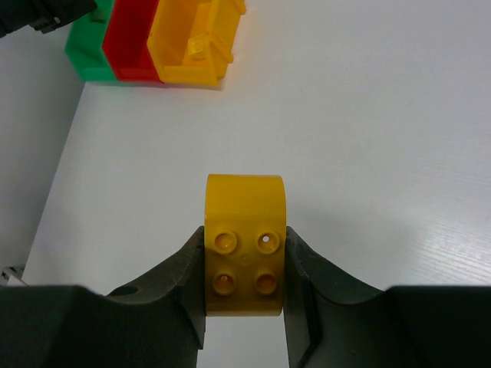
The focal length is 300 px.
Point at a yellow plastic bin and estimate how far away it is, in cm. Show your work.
Pixel: (189, 42)
Endpoints: (147, 42), (232, 42)
Size in the image = 232 - 147 = 85 px
Actual size: about 13.7 cm
Distance = focal length * actual size / size in the image = 300 * 13.7 / 85 = 48.4 cm
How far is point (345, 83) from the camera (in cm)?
41.1
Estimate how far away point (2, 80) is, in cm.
61.4
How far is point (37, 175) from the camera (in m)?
0.720
